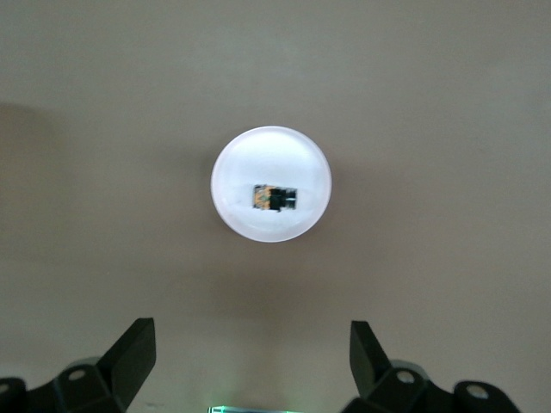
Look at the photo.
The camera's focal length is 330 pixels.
Operator: For this image, is the point at (420, 245) less than 1300 millimetres away from the camera? Yes or no?
Robot: yes
Operator: how far between the point at (20, 323) and the point at (492, 133)
Measure in mm.
Robot: 868 millimetres
Operator: Taking depth into account, what's the distance between the point at (516, 41) and the point at (44, 258) (mm)?
Robot: 821 millimetres
Operator: Roughly how far is the point at (264, 296) from the point at (420, 245) in the actual scene (mm)?
Robot: 283 millimetres
Operator: If I'm looking through this camera, how far away is the point at (20, 323) (mm)?
Robot: 594 millimetres
Operator: Could you check if the point at (333, 188) is closer to the camera than 1000 millimetres? Yes or no?
Robot: yes
Operator: Of the point at (44, 258) and the point at (516, 41), which has the smaller depth?
Robot: the point at (516, 41)
